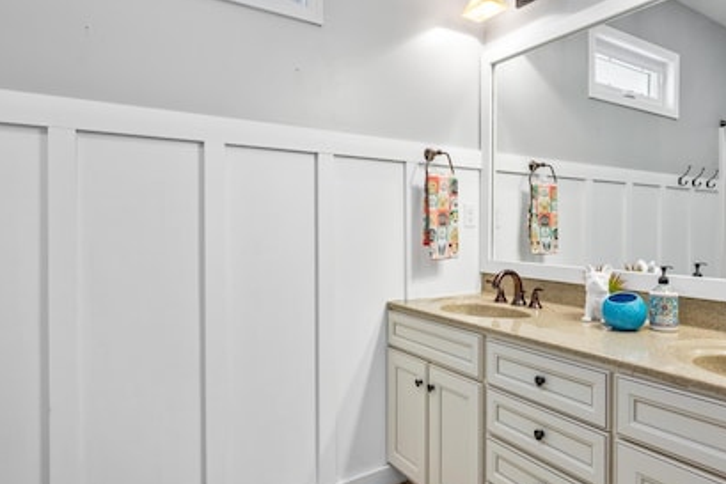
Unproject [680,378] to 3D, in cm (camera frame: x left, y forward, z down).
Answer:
(-73, 108, 31)

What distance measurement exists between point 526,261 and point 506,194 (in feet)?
1.13

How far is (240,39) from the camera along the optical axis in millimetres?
1938

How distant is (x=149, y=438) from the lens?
1.85 m

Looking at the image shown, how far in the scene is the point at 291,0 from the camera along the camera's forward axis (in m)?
2.04

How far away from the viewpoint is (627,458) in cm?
123

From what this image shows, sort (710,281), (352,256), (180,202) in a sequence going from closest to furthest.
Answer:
(710,281) < (180,202) < (352,256)

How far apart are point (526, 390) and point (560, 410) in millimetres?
136

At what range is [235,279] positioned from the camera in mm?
1966

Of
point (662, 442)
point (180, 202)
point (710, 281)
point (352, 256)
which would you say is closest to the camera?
point (662, 442)

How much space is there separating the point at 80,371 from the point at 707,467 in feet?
5.84

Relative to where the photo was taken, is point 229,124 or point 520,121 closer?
point 229,124

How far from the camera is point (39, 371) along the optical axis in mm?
1708

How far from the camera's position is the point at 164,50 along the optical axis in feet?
5.98

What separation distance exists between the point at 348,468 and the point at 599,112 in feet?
6.02

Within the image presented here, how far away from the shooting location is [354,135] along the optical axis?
2.16 meters

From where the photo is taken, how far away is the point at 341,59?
2.13 m

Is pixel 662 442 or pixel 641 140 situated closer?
pixel 662 442

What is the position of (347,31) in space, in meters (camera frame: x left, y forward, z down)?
(0.06, 2.14, -0.90)

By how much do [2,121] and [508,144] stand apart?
1.90 metres

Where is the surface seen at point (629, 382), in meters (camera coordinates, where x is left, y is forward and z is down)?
(-0.68, 1.22, 0.36)

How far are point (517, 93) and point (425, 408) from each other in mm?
1500

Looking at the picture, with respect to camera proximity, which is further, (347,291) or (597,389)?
(347,291)
